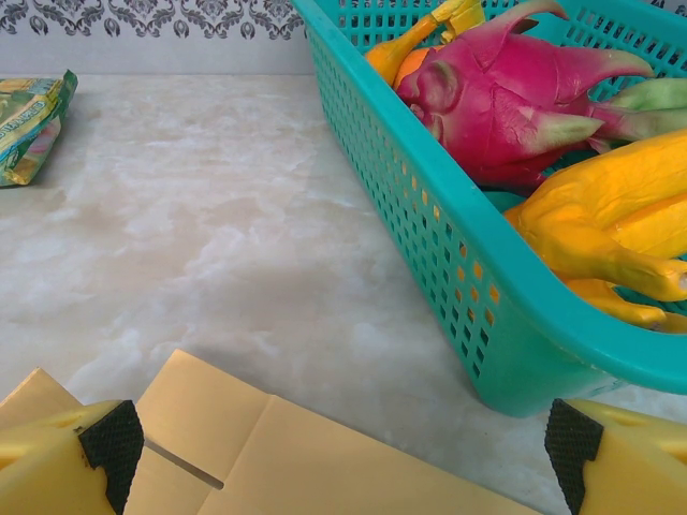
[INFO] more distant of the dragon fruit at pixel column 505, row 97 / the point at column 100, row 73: The point at column 100, row 73.
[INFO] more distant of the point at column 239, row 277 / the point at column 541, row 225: The point at column 239, row 277.
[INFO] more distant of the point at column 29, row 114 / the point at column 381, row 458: The point at column 29, row 114.
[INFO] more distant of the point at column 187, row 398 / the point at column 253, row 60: The point at column 253, row 60.
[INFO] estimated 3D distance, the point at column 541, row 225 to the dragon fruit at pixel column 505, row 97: 4.0 inches.
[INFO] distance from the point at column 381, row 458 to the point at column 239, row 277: 4.8 inches.
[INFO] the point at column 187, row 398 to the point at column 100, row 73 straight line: 14.6 inches.
